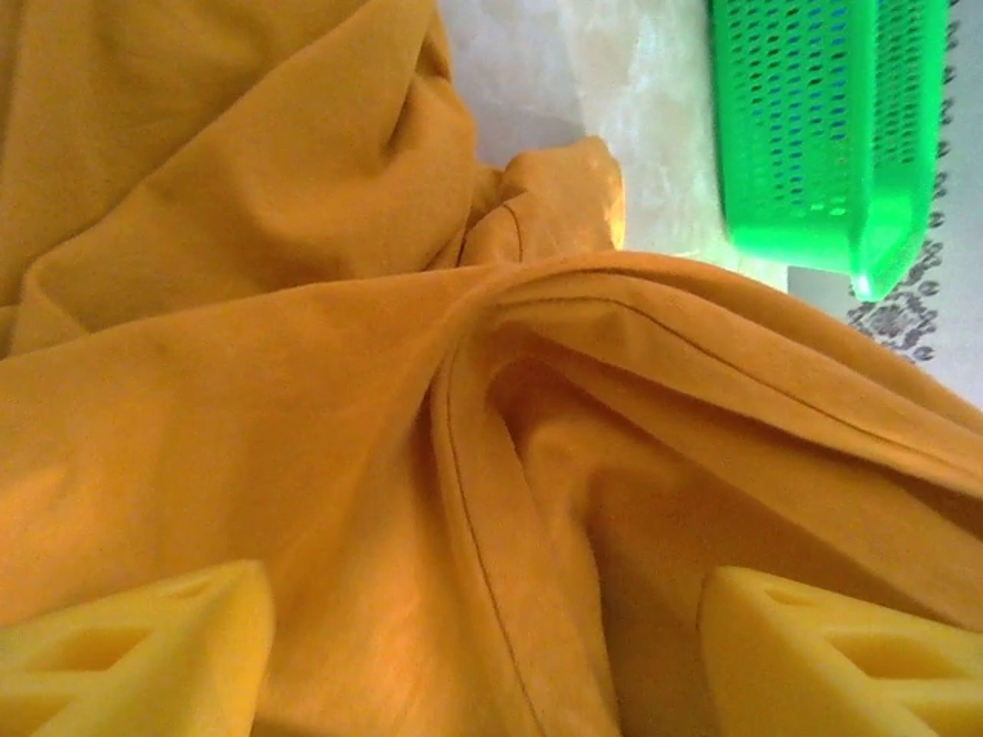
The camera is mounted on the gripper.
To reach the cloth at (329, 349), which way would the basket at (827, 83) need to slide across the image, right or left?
left
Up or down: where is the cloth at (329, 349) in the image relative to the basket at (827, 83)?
down
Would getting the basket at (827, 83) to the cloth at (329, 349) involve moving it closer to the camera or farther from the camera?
closer
